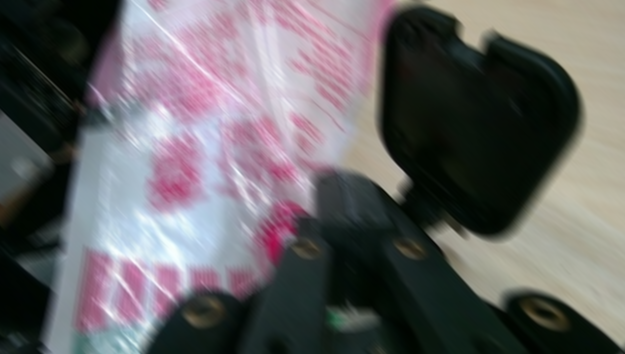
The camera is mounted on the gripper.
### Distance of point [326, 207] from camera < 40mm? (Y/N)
N.

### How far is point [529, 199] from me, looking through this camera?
About 98mm.

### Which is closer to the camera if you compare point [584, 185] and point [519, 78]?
Point [519, 78].

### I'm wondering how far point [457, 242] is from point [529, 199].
About 127mm.

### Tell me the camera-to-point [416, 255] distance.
About 71mm.

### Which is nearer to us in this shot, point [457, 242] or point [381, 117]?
Point [381, 117].

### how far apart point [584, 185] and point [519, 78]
About 179mm.

